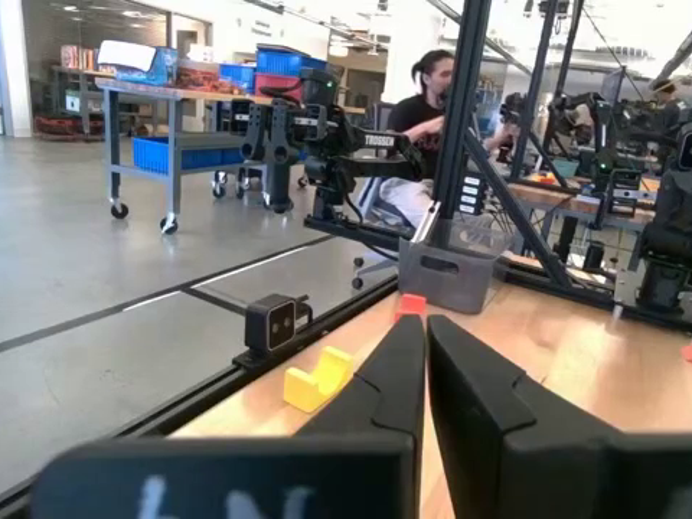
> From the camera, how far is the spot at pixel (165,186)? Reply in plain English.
The spot at pixel (165,186) appears at a camera distance of 4798 millimetres.
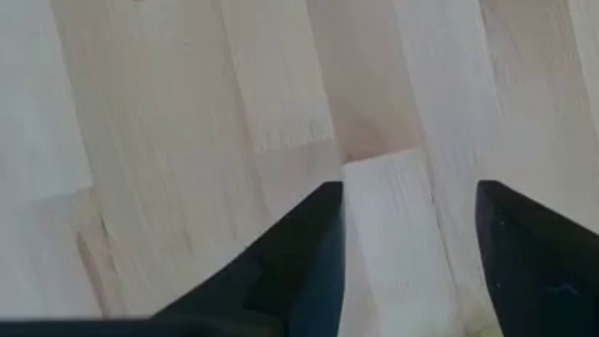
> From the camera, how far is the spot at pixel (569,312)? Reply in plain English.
The spot at pixel (569,312) appears at a camera distance of 66 millimetres.
